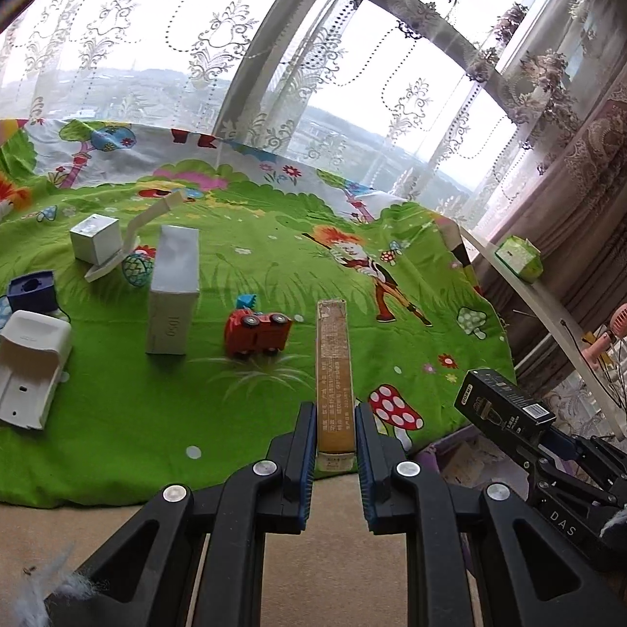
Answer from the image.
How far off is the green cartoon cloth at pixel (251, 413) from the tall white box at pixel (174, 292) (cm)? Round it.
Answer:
10 cm
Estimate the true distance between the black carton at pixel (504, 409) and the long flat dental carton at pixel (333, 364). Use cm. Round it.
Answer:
16 cm
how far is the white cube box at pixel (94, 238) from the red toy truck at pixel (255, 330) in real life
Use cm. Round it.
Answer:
18 cm
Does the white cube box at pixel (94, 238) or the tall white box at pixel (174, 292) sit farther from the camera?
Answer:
the white cube box
